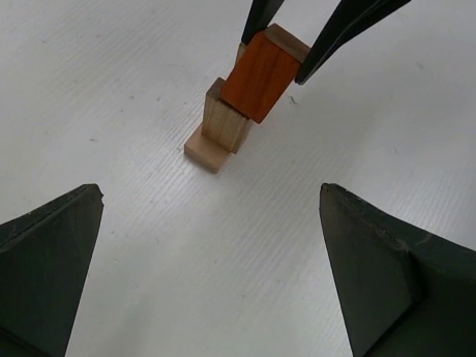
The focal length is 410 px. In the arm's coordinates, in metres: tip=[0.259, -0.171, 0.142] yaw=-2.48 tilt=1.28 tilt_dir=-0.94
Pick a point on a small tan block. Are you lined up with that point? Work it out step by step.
Small tan block: at (201, 148)
Where the gripper would land, going straight down: (199, 248)
Gap right in the picture ≈ 0.000 m
Gap up in the picture ≈ 0.066 m
Picture right, in the arm's axes = (cos(yaw), sin(yaw)) = (cos(-2.48), sin(-2.48)) = (-0.789, -0.614)
Picture up, in the arm's axes = (-sin(yaw), cos(yaw)) = (0.614, -0.789)
Move = gap right × picture right + gap up × picture up = 0.000 × (-0.789, -0.614) + 0.066 × (0.614, -0.789) = (0.041, -0.052) m
Target = tip + move = (0.259, -0.171) + (0.041, -0.052) = (0.300, -0.223) m
Distance to move = √(0.041² + (-0.052)²) = 0.066 m
Lined up (within 0.02 m)? 0.066 ≥ 0.02, so no
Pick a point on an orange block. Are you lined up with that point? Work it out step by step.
Orange block: at (265, 69)
Where the gripper would land, going straight down: (199, 248)
Gap right in the picture ≈ 0.031 m
Gap up in the picture ≈ 0.077 m
Picture right, in the arm's axes = (cos(yaw), sin(yaw)) = (cos(-2.48), sin(-2.48)) = (-0.789, -0.614)
Picture up, in the arm's axes = (-sin(yaw), cos(yaw)) = (0.614, -0.789)
Move = gap right × picture right + gap up × picture up = 0.031 × (-0.789, -0.614) + 0.077 × (0.614, -0.789) = (0.023, -0.080) m
Target = tip + move = (0.259, -0.171) + (0.023, -0.080) = (0.282, -0.251) m
Distance to move = √(0.023² + (-0.080)²) = 0.083 m
Lined up (within 0.02 m)? 0.083 ≥ 0.02, so no
